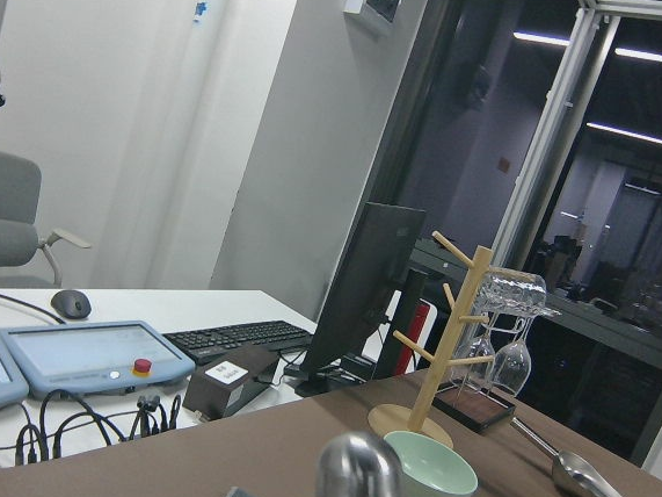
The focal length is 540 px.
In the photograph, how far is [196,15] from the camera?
2479 mm

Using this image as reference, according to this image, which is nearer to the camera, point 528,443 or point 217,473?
point 217,473

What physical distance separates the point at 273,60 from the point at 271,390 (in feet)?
5.400

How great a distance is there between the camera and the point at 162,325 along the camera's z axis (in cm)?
124.9

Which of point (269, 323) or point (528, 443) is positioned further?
point (269, 323)

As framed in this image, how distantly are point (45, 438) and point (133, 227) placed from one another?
6.864 ft

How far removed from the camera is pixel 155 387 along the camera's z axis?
962 mm

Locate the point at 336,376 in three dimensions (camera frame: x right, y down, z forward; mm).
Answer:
(13, 289, 1217)

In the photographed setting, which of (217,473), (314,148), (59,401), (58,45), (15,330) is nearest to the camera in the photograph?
(217,473)

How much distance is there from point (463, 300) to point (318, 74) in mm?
1952

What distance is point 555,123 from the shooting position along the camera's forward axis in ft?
4.250

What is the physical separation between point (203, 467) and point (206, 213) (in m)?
1.932

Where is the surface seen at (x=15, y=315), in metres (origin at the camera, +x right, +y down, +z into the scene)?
(-0.623, 0.132, 1.054)

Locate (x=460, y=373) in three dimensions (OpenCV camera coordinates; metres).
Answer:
(0.271, 0.260, 1.132)

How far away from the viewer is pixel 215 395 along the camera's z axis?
935 mm

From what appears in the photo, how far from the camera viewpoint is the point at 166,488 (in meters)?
0.581

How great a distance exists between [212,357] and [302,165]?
66.73 inches

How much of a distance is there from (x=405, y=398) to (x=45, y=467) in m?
0.672

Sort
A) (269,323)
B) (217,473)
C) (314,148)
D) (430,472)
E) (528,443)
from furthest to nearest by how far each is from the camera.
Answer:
(314,148), (269,323), (528,443), (430,472), (217,473)

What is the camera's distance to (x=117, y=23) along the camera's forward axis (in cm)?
239.2

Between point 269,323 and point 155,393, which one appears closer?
point 155,393

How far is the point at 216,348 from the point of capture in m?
1.166

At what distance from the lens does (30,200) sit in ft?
6.900
